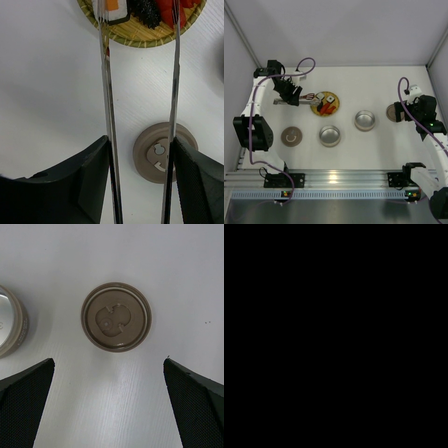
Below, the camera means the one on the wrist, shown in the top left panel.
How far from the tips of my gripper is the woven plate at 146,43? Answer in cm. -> That's about 15.8 cm.
